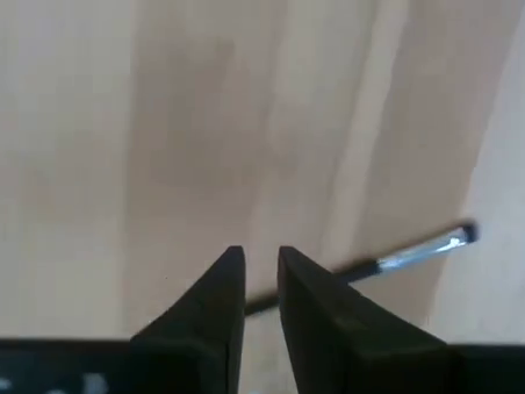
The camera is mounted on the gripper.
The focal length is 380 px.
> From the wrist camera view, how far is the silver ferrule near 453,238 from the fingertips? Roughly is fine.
10 cm
